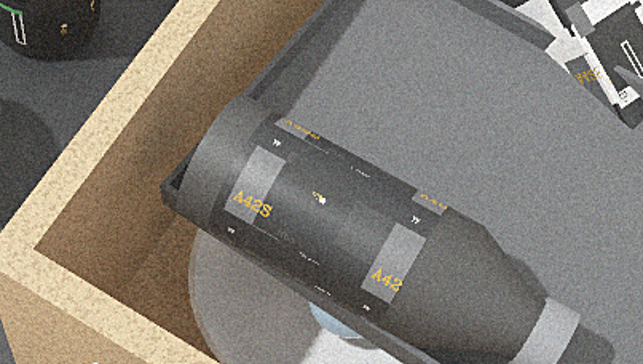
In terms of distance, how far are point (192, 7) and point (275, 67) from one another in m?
0.068

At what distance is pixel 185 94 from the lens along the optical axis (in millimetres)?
487

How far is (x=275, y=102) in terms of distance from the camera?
0.517 meters

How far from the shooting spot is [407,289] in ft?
1.386

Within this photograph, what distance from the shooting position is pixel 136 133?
0.448 meters

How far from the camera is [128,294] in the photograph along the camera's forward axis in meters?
0.575

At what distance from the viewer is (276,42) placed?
23.64 inches

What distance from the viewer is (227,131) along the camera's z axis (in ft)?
1.427

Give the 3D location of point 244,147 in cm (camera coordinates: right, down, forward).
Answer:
(-2.9, -1.3, 43.3)

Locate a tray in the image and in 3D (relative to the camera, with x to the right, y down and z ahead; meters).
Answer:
[538,189], at (0.092, 0.003, 0.500)

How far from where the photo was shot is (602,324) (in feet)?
1.543

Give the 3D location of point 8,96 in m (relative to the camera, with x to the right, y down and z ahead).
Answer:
(-0.170, -0.047, 0.618)
